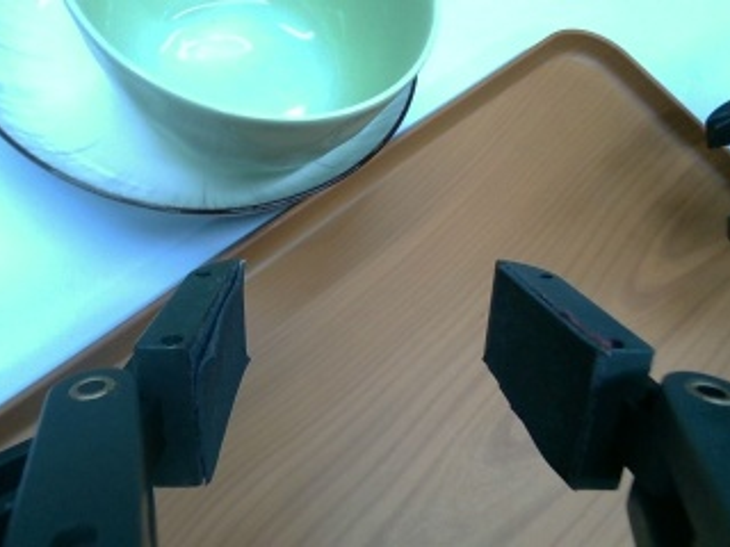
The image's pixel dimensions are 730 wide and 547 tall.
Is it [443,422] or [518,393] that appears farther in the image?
[443,422]

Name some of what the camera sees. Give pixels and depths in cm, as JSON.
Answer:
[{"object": "bowl", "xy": [258, 58], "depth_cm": 22.0}]

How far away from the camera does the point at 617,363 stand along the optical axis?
7.4cm

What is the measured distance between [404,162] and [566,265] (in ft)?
0.287

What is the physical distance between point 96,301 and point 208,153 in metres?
0.067

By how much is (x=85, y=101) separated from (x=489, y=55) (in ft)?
0.669

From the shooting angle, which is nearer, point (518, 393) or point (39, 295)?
point (518, 393)

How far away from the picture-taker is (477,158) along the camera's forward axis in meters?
0.242

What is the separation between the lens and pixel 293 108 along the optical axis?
0.710ft

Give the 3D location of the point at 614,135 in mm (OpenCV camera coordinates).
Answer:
(131, -73, 274)

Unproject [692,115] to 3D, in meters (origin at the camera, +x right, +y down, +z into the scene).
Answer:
(0.173, -0.084, 0.279)

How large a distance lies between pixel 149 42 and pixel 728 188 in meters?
0.301

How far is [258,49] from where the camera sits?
8.73 inches

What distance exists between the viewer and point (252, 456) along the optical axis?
0.167m

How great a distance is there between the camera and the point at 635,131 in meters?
0.280

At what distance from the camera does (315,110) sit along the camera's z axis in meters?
0.218

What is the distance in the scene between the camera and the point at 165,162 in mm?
188

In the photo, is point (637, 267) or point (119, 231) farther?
point (637, 267)
